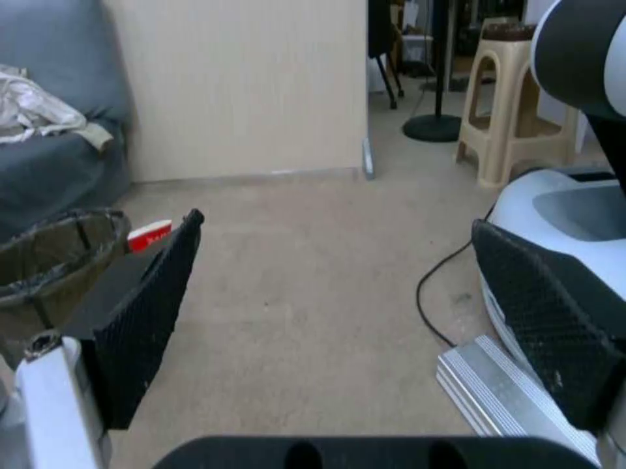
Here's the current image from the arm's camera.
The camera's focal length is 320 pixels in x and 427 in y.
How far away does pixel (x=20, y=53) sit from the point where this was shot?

1.27 metres

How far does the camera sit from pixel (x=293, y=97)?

1.45 metres

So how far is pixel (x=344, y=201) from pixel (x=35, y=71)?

1.32 metres

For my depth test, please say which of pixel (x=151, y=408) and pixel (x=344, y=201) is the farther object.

pixel (x=344, y=201)

